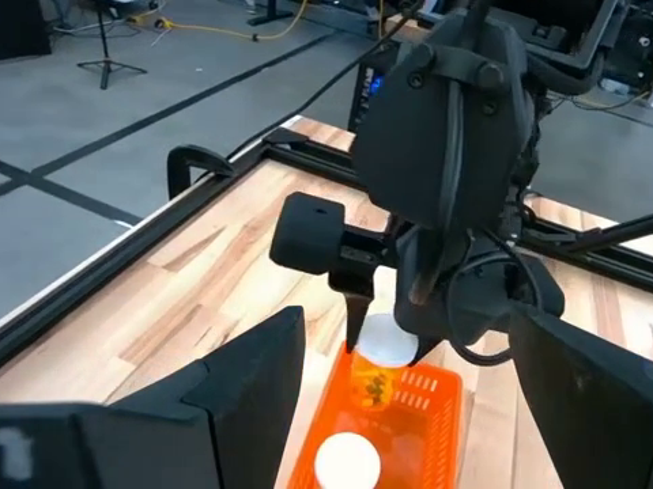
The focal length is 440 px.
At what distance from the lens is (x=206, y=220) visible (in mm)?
598

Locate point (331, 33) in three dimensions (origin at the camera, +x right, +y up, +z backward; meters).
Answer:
(0.060, 2.209, -4.616)

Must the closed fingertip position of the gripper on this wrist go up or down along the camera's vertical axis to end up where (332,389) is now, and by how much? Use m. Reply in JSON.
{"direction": "down", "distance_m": 0.102}

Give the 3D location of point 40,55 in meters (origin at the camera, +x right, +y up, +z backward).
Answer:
(-1.839, 1.228, -3.038)

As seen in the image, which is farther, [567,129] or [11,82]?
[567,129]

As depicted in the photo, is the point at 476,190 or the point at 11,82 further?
the point at 11,82

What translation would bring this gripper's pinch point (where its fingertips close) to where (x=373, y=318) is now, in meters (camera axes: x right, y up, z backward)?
(0.014, -0.034, -0.214)

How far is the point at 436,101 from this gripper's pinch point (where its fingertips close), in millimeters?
83

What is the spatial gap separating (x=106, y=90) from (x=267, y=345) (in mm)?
3141

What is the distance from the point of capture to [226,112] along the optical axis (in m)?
2.788

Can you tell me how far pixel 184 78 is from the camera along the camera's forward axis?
10.170 ft

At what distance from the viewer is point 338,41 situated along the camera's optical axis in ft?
14.575

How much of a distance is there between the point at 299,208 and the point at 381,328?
0.111 m

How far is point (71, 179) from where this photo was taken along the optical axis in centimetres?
202.4

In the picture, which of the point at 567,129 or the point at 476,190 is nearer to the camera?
the point at 476,190

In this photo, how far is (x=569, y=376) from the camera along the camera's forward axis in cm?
7.5

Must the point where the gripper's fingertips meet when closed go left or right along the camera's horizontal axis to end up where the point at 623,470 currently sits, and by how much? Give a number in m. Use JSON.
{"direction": "right", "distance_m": 0.023}

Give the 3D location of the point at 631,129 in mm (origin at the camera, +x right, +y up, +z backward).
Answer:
(2614, 989, -3504)

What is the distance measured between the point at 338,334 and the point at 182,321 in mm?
160

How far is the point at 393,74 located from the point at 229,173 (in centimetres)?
52.4

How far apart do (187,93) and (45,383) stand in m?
2.817

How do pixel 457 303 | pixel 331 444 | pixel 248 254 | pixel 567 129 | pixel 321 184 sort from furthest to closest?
pixel 567 129 > pixel 321 184 > pixel 248 254 > pixel 331 444 > pixel 457 303

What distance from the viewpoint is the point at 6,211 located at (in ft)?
5.937

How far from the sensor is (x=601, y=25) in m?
0.168

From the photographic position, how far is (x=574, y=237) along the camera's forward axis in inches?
25.04

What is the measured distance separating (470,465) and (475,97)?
34.8 centimetres

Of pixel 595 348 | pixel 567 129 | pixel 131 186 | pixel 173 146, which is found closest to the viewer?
pixel 595 348
